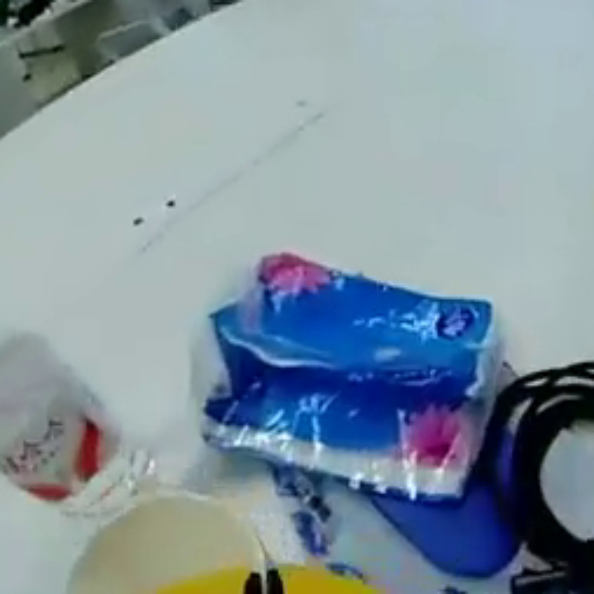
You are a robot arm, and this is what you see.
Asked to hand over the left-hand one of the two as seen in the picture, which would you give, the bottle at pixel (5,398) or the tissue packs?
the bottle
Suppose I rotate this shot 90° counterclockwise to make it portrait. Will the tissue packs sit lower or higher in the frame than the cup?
higher
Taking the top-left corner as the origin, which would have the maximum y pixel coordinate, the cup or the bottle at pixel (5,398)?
the cup
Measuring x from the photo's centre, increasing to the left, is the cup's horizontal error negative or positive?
positive
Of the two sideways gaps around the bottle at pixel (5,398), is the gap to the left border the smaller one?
yes
